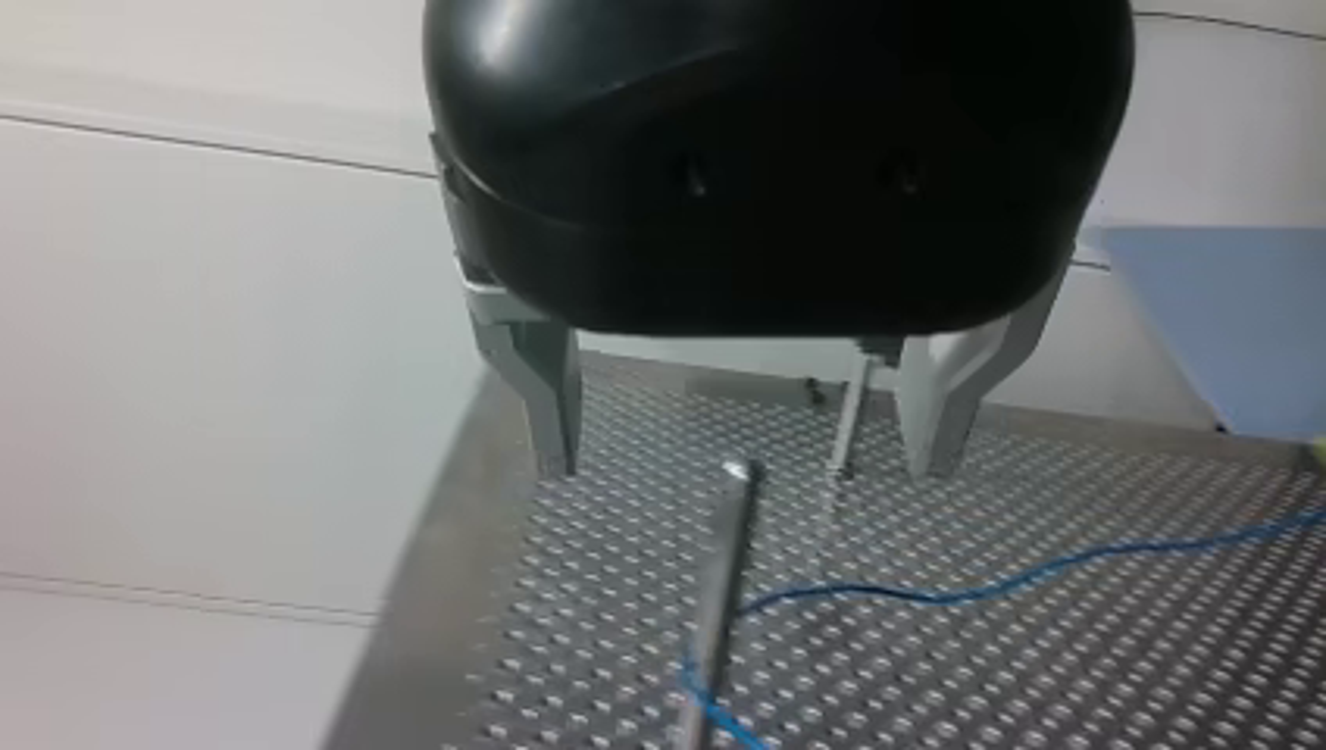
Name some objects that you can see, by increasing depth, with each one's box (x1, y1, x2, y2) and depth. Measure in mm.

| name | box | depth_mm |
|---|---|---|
| silver metal rod | [676, 459, 763, 750] | 269 |
| silver metal rod | [829, 356, 876, 478] | 626 |
| blue panel | [1098, 228, 1326, 441] | 1103 |

